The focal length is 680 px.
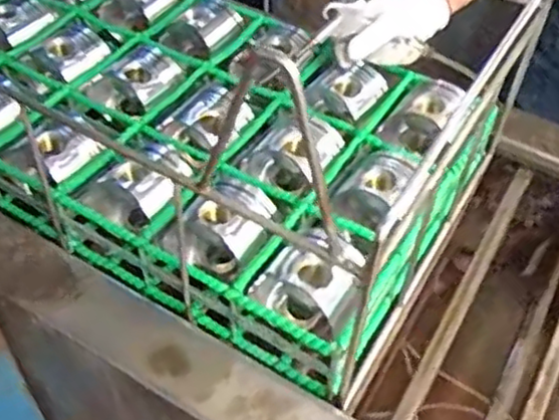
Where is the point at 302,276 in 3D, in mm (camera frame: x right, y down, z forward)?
(26, 74, 759)

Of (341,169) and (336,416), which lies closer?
(336,416)

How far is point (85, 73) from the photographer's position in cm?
98.8

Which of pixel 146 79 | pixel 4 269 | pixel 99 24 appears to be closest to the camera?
pixel 4 269

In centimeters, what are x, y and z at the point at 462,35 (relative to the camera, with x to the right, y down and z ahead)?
(30.1, -28.7, 111.3)

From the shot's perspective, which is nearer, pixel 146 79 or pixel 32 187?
pixel 32 187

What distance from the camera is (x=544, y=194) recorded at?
3.746ft

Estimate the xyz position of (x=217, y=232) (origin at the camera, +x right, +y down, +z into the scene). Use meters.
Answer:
(-0.072, 0.026, 0.786)

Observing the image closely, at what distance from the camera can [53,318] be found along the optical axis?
819 mm

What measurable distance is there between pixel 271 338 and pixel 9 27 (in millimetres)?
671

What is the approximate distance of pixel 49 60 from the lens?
3.301ft

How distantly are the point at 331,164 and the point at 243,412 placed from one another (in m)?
0.337

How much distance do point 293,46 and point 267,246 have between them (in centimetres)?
36.3

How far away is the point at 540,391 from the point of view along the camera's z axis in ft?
2.586

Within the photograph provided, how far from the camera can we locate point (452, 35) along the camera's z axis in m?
1.110

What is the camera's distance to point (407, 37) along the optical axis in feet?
2.996

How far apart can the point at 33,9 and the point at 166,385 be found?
693 millimetres

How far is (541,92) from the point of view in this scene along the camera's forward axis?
1059 mm

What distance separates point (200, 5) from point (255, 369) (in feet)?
2.007

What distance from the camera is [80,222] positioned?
0.875m

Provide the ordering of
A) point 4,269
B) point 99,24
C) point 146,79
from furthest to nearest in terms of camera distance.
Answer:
1. point 99,24
2. point 146,79
3. point 4,269

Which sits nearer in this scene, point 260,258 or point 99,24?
point 260,258

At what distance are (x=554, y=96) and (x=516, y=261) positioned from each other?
294 mm
